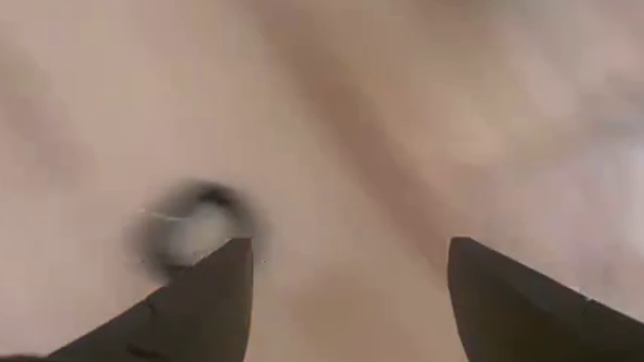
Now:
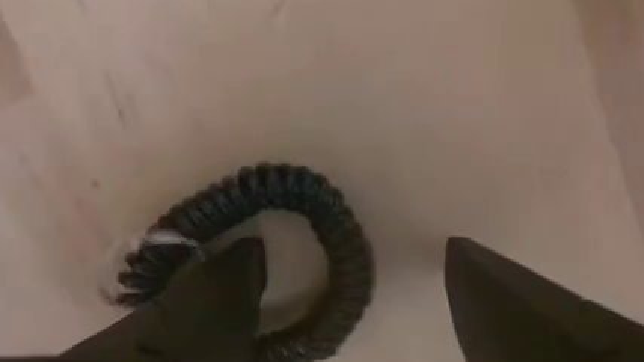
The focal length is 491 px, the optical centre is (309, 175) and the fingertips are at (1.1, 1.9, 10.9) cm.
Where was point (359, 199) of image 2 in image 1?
[247, 187]
